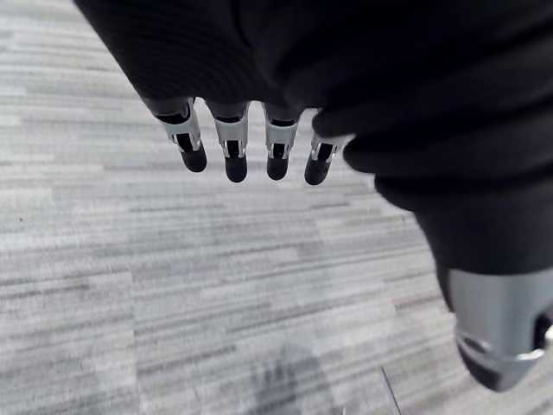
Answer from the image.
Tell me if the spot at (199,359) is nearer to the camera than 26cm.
no
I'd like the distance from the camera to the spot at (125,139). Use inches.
Roughly 26.7in.
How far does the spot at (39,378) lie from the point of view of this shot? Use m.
I'd estimate 0.404m.
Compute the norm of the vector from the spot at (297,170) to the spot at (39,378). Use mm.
~701mm
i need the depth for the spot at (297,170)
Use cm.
Maybe 80.4cm.
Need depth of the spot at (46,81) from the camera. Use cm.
Close to 69.9cm.
